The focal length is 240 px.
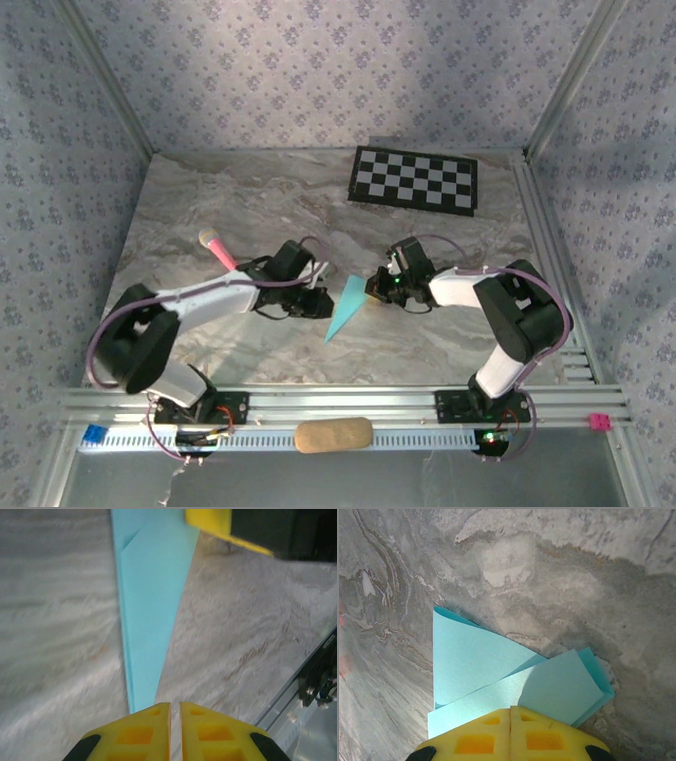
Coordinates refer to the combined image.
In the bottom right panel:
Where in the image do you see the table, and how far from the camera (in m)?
[588, 560], 0.061 m

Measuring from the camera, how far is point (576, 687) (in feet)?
0.24

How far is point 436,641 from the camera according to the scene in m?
0.12

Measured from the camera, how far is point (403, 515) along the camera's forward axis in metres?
0.12

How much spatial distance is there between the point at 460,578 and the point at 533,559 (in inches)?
1.45

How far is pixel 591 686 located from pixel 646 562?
36 millimetres

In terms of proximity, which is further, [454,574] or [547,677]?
[454,574]

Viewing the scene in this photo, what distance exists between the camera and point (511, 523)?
74 millimetres

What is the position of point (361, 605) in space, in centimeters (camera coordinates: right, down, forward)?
(-11.5, -2.3, 18.9)

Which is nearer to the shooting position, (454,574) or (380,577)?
(454,574)

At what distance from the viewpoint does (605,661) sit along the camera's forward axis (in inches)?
2.56

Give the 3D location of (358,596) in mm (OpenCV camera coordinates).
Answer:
(-116, -31, 187)

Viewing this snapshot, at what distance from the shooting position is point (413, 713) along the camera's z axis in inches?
6.69

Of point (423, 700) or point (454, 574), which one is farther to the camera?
point (423, 700)

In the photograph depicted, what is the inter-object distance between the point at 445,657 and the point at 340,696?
32.5 cm

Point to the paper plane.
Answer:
(476,665)

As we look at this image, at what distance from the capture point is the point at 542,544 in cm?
6.9

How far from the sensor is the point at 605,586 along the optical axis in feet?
0.20

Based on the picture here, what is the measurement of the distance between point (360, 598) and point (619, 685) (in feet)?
0.64
